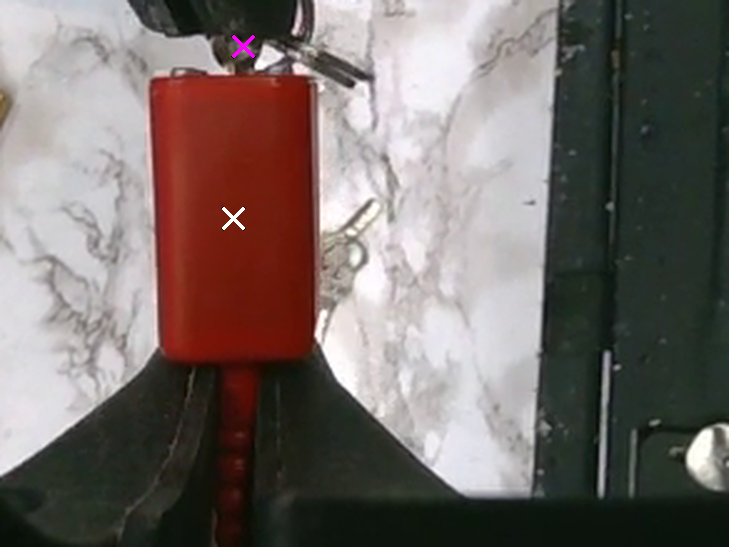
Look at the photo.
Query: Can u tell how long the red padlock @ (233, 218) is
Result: About 3.0 cm.
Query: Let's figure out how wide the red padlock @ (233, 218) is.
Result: About 1.7 cm.
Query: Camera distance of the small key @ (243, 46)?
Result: About 11.3 cm.
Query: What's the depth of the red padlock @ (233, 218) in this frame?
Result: About 10.1 cm.
